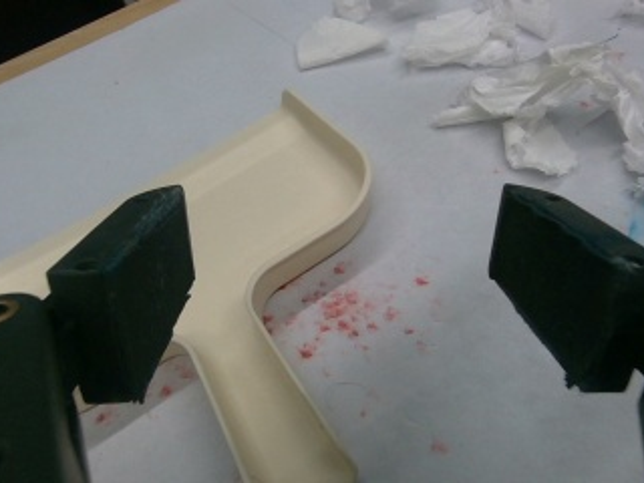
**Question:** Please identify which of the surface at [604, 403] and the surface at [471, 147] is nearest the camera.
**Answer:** surface at [604, 403]

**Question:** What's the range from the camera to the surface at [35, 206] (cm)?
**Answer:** 23.4

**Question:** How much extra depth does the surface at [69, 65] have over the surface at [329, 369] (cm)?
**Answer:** 18.0

